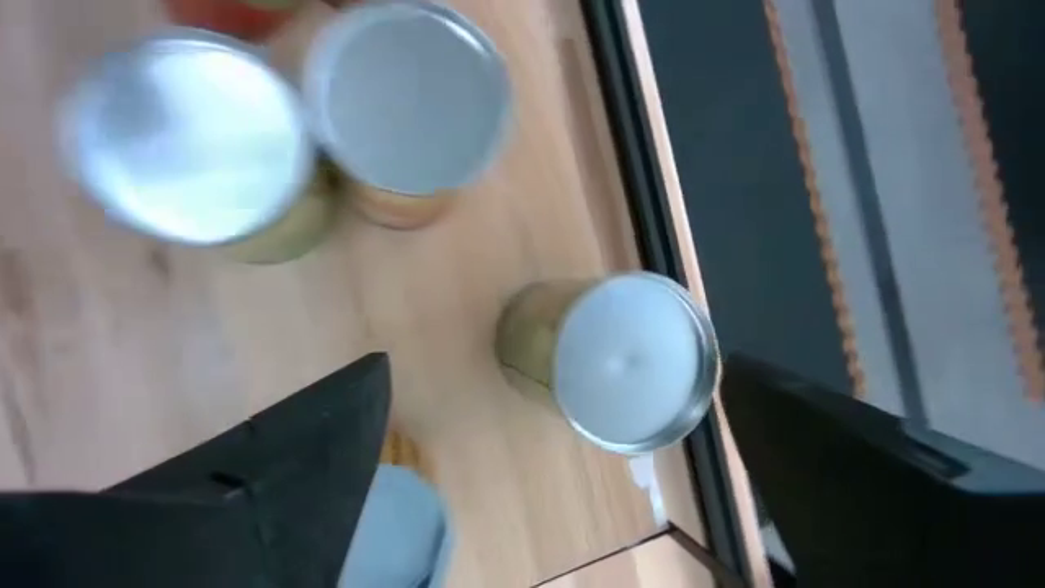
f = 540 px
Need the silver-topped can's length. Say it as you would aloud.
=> ninety-three millimetres
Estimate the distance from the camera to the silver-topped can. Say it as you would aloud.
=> one hundred ninety-nine millimetres
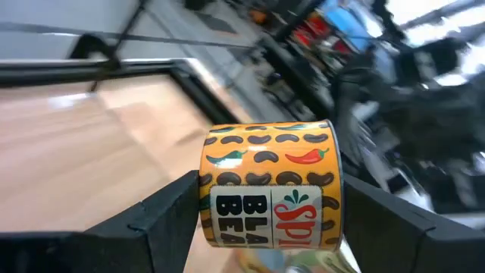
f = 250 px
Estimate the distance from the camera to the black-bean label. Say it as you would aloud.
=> ninety-one millimetres
